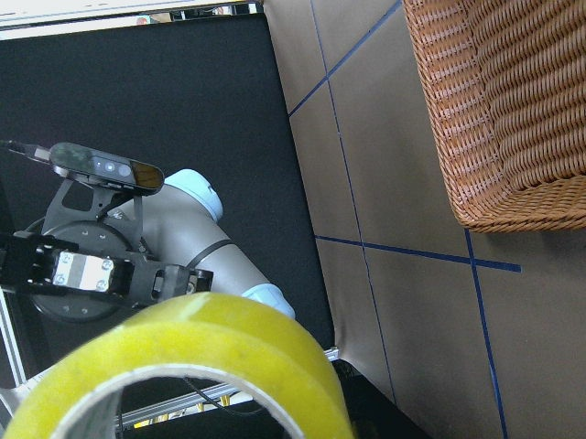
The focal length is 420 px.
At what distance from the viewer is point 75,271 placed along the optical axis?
298 millimetres

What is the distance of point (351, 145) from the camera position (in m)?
0.940

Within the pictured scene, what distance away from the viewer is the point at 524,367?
1.818 ft

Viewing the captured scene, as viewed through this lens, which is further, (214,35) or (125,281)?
(214,35)

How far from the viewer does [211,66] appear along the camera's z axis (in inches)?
52.67

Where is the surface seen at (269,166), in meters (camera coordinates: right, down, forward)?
(-0.080, -0.167, 1.381)

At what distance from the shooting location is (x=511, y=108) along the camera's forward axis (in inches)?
18.43

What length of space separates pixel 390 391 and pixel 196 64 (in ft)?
3.610

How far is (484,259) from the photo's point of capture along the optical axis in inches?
22.97

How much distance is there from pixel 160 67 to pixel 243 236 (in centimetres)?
58.4

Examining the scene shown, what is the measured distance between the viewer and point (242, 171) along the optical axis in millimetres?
1364

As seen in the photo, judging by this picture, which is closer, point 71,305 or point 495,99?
point 71,305

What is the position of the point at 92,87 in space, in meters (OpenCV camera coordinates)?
(-0.606, -0.393, 1.267)

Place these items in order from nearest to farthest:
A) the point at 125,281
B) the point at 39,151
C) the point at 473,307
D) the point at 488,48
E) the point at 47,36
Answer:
the point at 125,281, the point at 39,151, the point at 488,48, the point at 473,307, the point at 47,36

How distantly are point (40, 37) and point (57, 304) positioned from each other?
1226 millimetres

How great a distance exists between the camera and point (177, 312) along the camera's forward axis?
118 millimetres

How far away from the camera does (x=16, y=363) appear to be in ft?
3.677

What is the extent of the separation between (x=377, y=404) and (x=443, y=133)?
32.14 inches

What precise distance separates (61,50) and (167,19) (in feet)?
1.057

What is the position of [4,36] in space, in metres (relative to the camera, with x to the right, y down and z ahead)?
(-0.828, -0.521, 1.201)

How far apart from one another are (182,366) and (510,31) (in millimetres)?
483

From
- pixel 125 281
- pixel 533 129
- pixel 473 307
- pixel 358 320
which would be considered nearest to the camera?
pixel 125 281

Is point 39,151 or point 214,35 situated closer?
point 39,151
